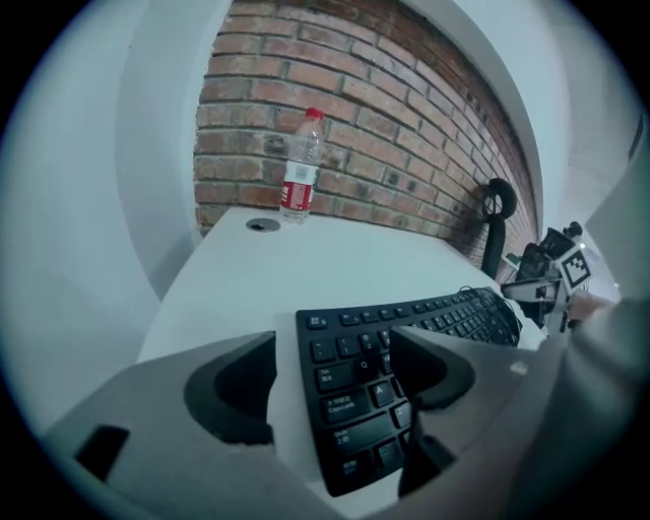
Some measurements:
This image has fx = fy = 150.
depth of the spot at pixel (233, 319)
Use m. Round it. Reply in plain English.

In camera coordinates, the spot at pixel (233, 319) has a depth of 0.12 m.

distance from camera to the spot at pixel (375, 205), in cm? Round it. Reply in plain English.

The camera sees the spot at pixel (375, 205) at a depth of 43 cm.

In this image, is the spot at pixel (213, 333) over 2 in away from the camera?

Yes.

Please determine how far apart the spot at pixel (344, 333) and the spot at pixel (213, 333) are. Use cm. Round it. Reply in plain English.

Going straight from the spot at pixel (344, 333) to the spot at pixel (213, 333) covers 11 cm.

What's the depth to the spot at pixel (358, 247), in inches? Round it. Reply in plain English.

In camera coordinates, the spot at pixel (358, 247) has a depth of 12 in.

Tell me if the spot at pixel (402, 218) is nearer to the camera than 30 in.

Yes.

